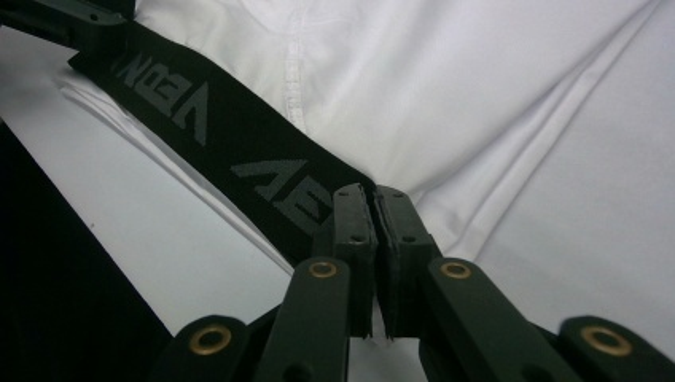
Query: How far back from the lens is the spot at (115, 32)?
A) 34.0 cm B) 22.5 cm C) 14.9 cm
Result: C) 14.9 cm
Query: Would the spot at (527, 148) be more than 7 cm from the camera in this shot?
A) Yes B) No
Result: A) Yes
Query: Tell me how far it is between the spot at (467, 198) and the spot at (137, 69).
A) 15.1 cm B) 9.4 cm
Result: A) 15.1 cm
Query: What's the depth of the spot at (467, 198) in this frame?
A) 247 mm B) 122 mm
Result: B) 122 mm
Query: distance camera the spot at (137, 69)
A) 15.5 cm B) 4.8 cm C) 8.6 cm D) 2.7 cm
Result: A) 15.5 cm
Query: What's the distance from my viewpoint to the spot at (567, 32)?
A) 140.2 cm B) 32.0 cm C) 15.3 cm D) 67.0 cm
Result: C) 15.3 cm
